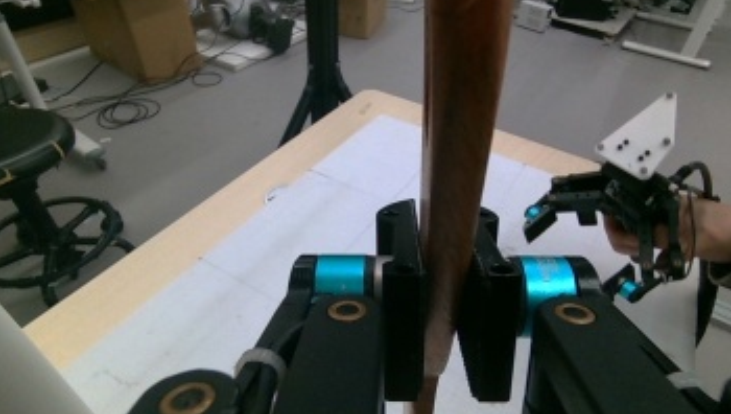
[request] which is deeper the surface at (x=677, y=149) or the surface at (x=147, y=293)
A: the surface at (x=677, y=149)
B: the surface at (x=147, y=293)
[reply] A
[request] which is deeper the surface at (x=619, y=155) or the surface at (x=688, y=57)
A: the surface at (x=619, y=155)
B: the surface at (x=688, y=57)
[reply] B
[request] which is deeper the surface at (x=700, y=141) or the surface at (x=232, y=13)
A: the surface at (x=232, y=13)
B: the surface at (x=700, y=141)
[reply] A
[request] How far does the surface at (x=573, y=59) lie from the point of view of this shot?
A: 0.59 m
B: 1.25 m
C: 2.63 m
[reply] C
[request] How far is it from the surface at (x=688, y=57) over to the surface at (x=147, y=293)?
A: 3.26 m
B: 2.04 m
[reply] A
